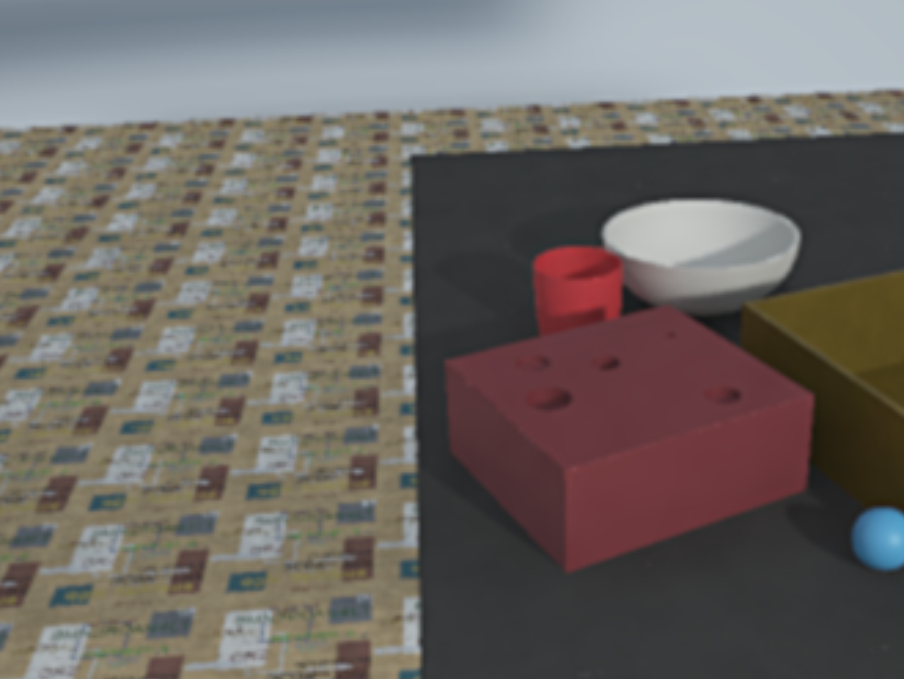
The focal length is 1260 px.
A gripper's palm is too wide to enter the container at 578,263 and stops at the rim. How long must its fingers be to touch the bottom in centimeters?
6.6cm
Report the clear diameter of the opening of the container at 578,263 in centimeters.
7.5cm
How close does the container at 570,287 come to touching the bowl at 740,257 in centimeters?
1.1cm
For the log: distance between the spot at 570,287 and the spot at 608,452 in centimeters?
30.4cm
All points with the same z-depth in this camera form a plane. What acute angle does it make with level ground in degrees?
65°
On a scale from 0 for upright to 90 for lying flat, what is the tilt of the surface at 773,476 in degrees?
0°
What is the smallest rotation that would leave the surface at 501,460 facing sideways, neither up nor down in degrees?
0°
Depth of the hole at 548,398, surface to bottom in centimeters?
1.1cm
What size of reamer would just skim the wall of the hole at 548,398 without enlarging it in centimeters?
3.4cm
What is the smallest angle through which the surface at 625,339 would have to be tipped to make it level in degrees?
0°
